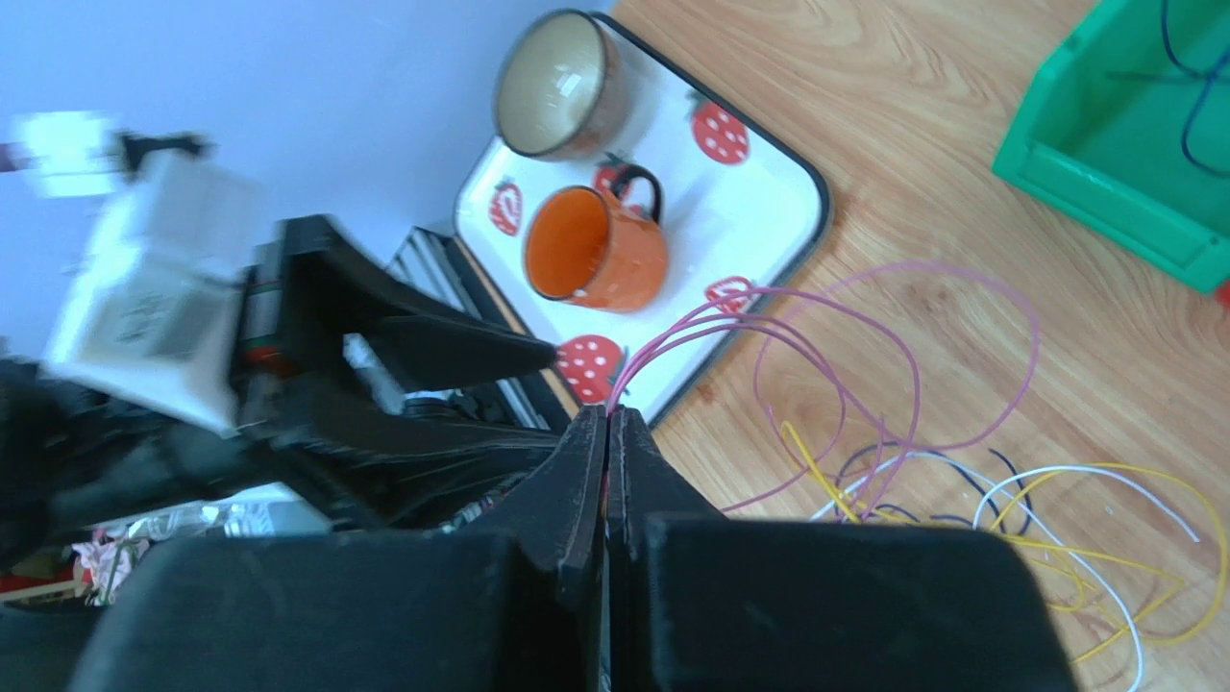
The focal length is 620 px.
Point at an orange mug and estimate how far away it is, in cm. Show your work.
Position in the image: (591, 232)
Edges: (526, 248), (662, 235)
Size in the image = √((662 - 526)² + (248 - 235)²) = 137 px
Real size ≈ 11.0 cm
Depth = focal length × real size / size in the image = 620 × 11.0 / 137 = 49.8 cm
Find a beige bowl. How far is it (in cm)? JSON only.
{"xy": [561, 109], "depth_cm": 58.9}
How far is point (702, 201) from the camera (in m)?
0.50
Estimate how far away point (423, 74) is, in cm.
60.8
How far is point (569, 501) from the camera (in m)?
0.09
